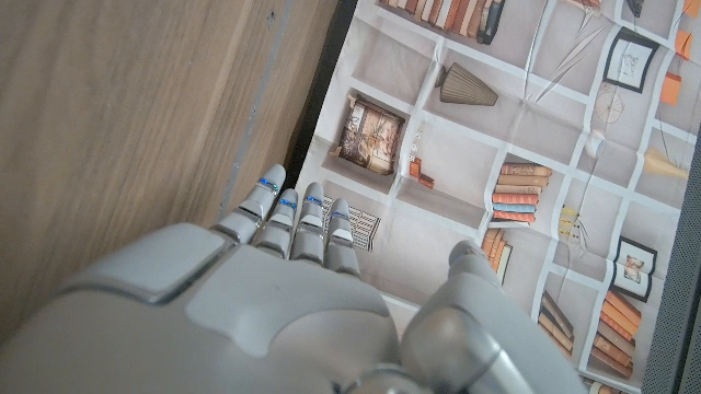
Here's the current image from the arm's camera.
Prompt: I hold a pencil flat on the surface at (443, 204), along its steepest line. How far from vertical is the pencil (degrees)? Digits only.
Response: 0

